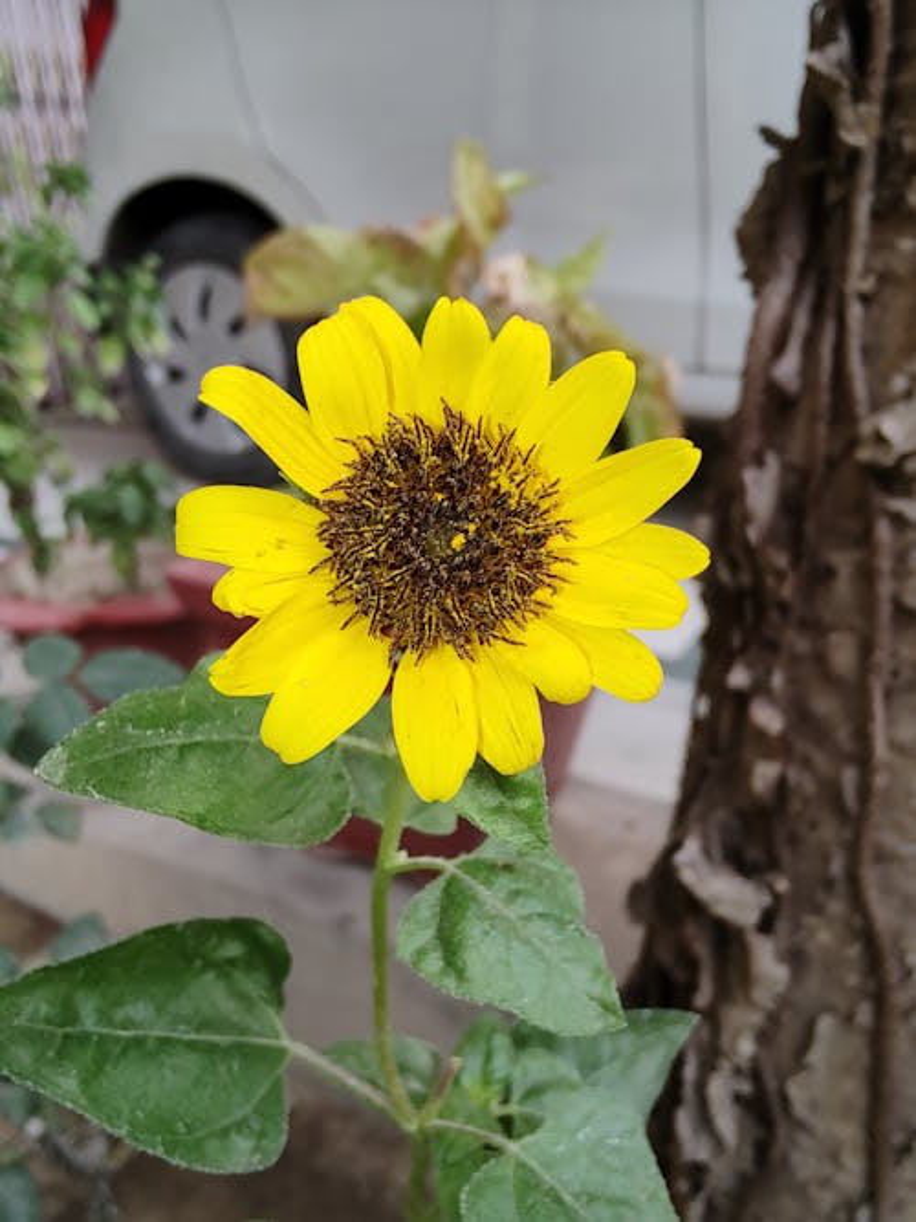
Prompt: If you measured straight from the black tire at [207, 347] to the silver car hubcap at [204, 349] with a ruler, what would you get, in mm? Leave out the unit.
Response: 9

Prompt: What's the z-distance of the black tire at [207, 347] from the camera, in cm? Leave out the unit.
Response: 379.9

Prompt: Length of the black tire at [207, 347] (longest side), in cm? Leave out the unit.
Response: 57.1

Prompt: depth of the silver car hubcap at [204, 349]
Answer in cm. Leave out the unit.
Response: 380.2

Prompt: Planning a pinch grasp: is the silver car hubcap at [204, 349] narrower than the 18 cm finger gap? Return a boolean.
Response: false

